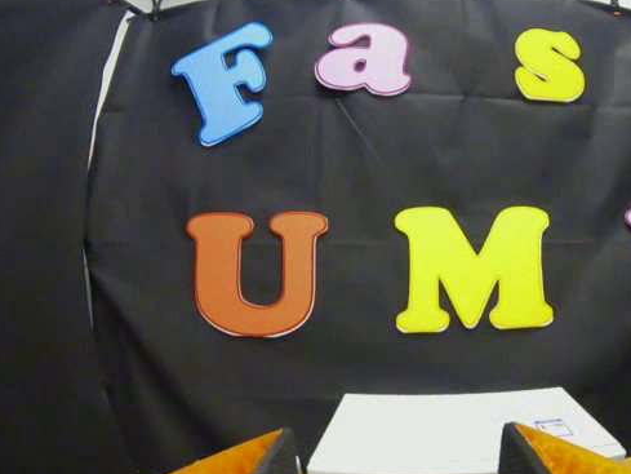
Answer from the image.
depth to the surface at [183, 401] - 82 centimeters
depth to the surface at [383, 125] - 85 centimeters
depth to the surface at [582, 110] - 79 centimeters
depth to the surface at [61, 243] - 77 centimeters
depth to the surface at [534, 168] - 80 centimeters
